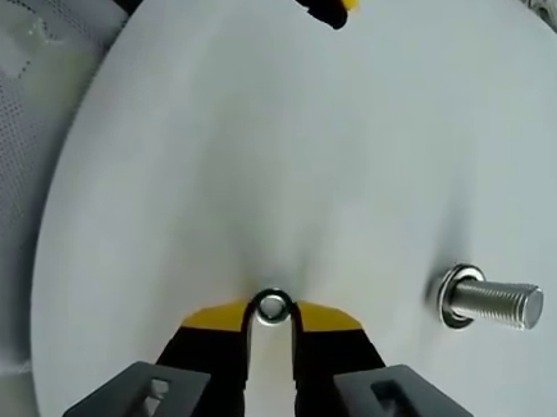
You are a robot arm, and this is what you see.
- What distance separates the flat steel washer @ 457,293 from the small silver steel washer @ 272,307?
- roughly 9.4 cm
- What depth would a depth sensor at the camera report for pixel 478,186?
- roughly 14.0 cm
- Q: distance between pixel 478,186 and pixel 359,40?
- roughly 12.4 cm
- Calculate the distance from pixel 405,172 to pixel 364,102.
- roughly 4.6 cm
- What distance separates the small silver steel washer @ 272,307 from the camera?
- roughly 12.4 cm
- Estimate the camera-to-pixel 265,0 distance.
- roughly 15.3 cm
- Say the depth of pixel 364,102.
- roughly 14.3 cm
